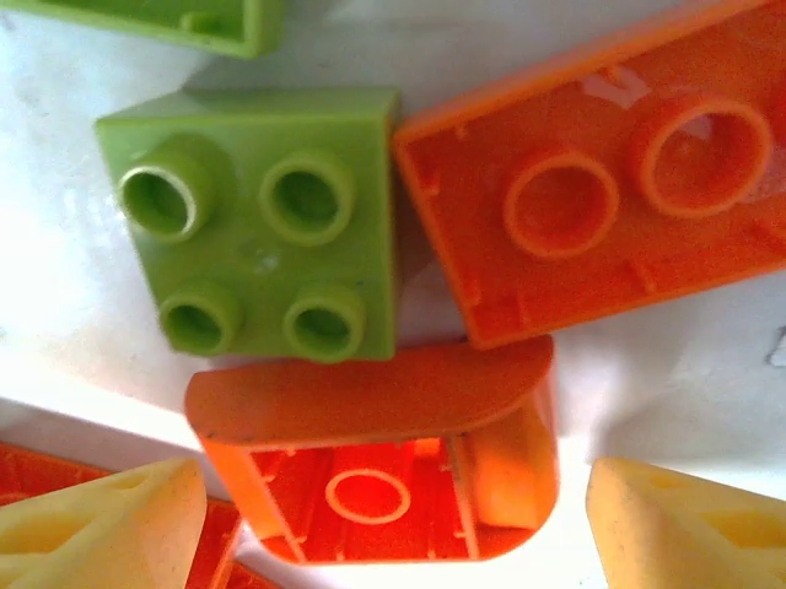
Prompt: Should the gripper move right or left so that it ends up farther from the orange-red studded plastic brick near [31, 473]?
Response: Right

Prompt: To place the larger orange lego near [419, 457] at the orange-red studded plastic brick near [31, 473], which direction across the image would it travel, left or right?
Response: Left

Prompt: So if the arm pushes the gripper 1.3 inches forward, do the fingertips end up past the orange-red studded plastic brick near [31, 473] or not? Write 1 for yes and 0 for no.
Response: 1

